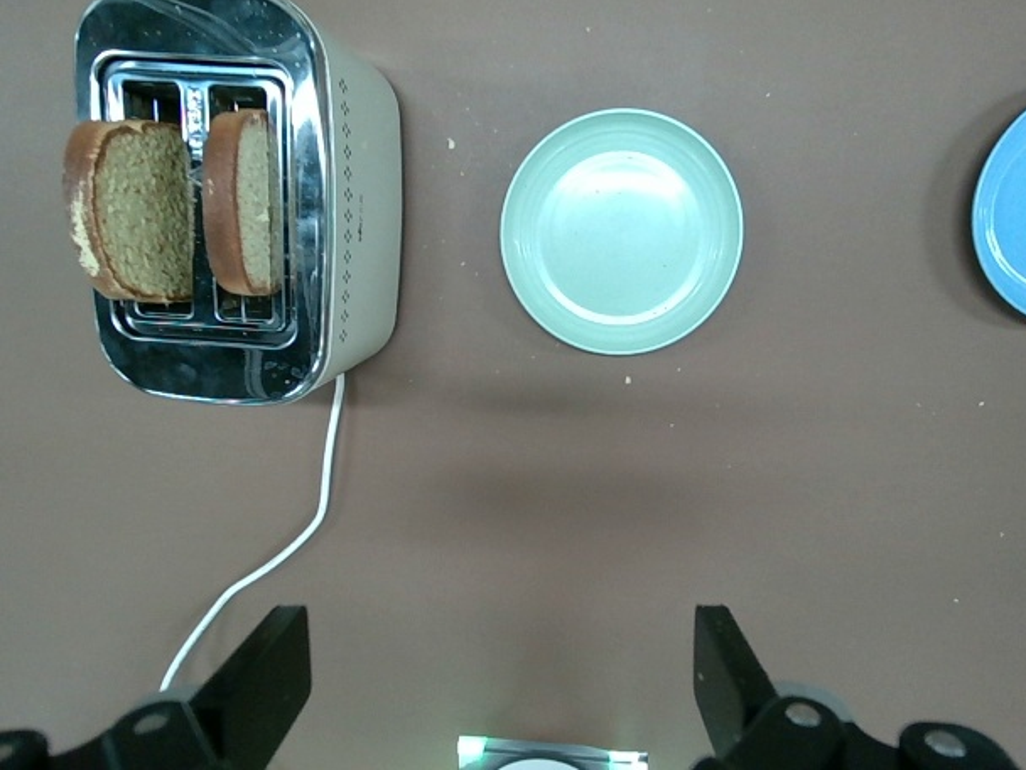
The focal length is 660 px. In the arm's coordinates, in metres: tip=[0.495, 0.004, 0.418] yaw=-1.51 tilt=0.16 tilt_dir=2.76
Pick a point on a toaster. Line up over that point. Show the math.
Toaster: pixel (178, 53)
Spot straight below the gripper: (566, 332)
Error right in the picture ≈ -0.214 m
Error up in the picture ≈ 0.193 m
Picture right, in the arm's axes = (cos(yaw), sin(yaw)) = (cos(-1.51), sin(-1.51)) = (0.061, -0.998)
Picture up, in the arm's axes = (-sin(yaw), cos(yaw)) = (0.998, 0.061)
Move = error right * picture right + error up * picture up = -0.214 * (0.061, -0.998) + 0.193 * (0.998, 0.061) = (0.180, 0.225) m
New position = tip + move = (0.495, 0.004) + (0.180, 0.225) = (0.675, 0.229) m
Length of the move = sqrt(0.180^2 + 0.225^2) = 0.288 m
Lined up before the move (within 0.02 m)? 0.288 >= 0.02, so no
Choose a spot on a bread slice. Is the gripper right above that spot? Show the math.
Bread slice: pixel (125, 169)
Spot straight below the gripper: (566, 332)
Error right in the picture ≈ -0.240 m
Error up in the picture ≈ 0.129 m
Picture right, in the arm's axes = (cos(yaw), sin(yaw)) = (cos(-1.51), sin(-1.51)) = (0.061, -0.998)
Picture up, in the arm's axes = (-sin(yaw), cos(yaw)) = (0.998, 0.061)
Move = error right * picture right + error up * picture up = -0.240 * (0.061, -0.998) + 0.129 * (0.998, 0.061) = (0.114, 0.247) m
New position = tip + move = (0.495, 0.004) + (0.114, 0.247) = (0.609, 0.251) m
Length of the move = sqrt(0.114^2 + 0.247^2) = 0.272 m
Lined up (within 0.02 m)? 0.272 >= 0.02, so no
